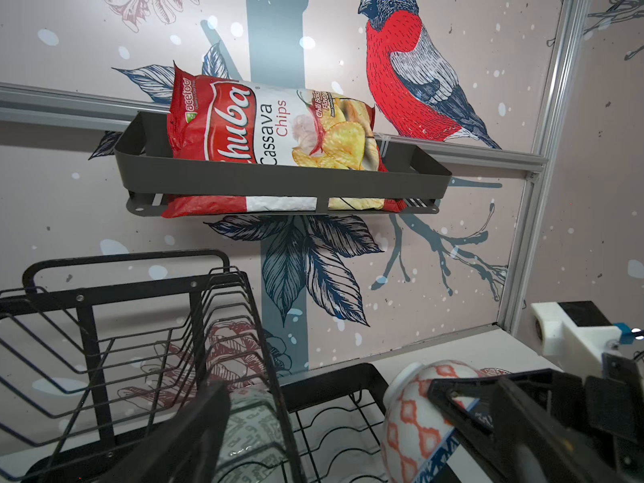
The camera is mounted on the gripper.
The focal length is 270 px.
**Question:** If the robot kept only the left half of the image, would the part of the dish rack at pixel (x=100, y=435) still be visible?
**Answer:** yes

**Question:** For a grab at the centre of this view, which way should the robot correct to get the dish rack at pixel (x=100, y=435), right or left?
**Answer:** left

